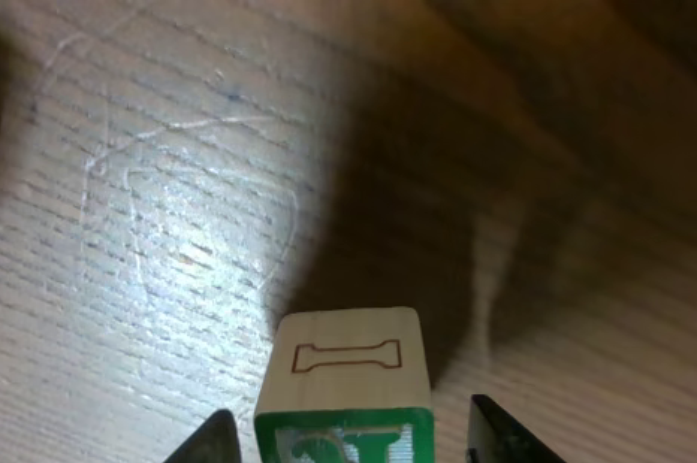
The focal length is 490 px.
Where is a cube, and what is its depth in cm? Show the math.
Position in the image: (341, 412)
Endpoints: (254, 421), (431, 415)
Size in the image = √((431 - 254)² + (421 - 415)²) = 177 px
True size ≈ 2.9 cm
Distance = focal length · true size / size in the image = 490 · 2.9 / 177 = 8.0 cm
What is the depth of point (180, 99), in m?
0.09
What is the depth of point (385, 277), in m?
0.10
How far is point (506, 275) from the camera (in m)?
0.10
